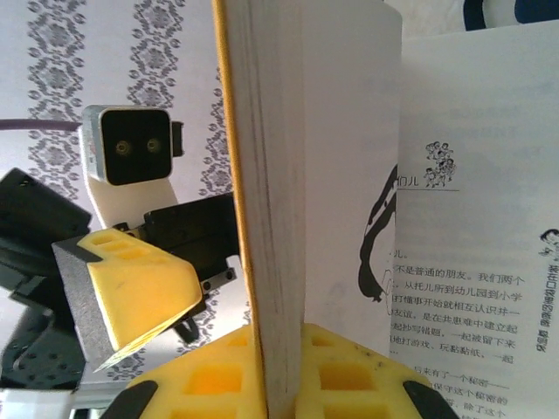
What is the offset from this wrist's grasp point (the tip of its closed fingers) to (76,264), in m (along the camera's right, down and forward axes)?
(-0.079, -0.016, 0.038)

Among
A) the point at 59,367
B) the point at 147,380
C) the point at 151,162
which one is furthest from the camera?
the point at 59,367

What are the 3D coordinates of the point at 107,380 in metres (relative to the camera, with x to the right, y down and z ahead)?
(-0.317, 0.308, 0.628)

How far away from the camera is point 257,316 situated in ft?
0.188

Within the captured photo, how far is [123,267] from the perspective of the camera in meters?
0.124

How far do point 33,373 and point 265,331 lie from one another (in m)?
0.289

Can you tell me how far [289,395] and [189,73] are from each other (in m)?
0.589

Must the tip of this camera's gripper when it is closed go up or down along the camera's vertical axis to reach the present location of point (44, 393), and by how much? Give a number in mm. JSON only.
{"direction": "down", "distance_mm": 108}

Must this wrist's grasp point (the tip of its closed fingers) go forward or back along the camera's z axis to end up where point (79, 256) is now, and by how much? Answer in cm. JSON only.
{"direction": "forward", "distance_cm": 3.8}

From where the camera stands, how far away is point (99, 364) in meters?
0.141

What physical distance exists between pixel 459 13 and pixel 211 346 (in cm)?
47.0

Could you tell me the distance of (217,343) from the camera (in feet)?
0.260

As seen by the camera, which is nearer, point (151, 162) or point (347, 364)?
point (347, 364)

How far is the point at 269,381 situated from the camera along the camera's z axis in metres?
0.062

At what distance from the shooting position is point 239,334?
0.273ft

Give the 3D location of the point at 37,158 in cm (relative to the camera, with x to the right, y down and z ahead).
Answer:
(-38.6, -8.7, 54.1)

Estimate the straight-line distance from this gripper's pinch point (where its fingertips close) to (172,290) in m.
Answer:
0.054

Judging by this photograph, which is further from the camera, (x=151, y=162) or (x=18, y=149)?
(x=18, y=149)

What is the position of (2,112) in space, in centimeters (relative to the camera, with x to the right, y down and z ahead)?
(-41.5, -15.1, 50.8)

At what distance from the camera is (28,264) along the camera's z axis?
0.226 m

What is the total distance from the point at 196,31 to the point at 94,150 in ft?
1.476

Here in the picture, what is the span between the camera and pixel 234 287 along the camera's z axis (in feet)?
2.370

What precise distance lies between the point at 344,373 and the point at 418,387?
1.5 centimetres

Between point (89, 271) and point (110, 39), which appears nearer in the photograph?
point (89, 271)

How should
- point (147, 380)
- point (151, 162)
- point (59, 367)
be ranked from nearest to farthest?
point (147, 380), point (151, 162), point (59, 367)

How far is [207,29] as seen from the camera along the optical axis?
0.555 meters

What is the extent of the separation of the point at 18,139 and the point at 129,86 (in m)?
0.186
